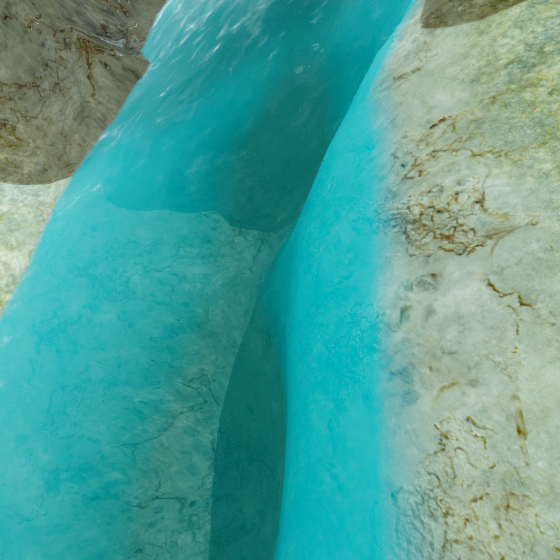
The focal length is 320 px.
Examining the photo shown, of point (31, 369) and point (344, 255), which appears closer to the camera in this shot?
point (344, 255)

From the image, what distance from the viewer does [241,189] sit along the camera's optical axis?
14.8 metres

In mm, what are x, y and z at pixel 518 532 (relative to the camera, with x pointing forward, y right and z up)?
(3078, 2289, -2426)

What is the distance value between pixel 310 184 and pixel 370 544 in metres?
12.0

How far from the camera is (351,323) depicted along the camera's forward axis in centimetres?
535

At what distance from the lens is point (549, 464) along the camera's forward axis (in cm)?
312

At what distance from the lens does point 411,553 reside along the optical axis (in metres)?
3.64

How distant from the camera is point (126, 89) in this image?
13.3 m

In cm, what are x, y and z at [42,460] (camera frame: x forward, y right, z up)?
(1003, -756, -575)

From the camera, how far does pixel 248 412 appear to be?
11960 mm

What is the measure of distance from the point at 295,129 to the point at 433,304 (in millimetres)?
13474

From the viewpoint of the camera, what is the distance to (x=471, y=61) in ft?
18.0

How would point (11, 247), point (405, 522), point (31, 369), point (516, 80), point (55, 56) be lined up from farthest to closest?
point (55, 56), point (11, 247), point (31, 369), point (516, 80), point (405, 522)

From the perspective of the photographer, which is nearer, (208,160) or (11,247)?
(11,247)

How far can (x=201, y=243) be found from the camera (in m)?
13.2

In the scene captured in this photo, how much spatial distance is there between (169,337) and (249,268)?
3.96 metres

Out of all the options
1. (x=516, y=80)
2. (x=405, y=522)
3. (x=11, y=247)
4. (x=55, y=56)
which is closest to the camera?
(x=405, y=522)

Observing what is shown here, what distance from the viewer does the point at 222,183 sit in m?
14.8

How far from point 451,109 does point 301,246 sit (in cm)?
400

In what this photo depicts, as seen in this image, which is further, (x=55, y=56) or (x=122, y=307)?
(x=55, y=56)

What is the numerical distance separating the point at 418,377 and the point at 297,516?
11.3 ft

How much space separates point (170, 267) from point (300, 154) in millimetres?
7796

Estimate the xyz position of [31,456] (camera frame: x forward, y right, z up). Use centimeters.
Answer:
(1012, -798, -567)
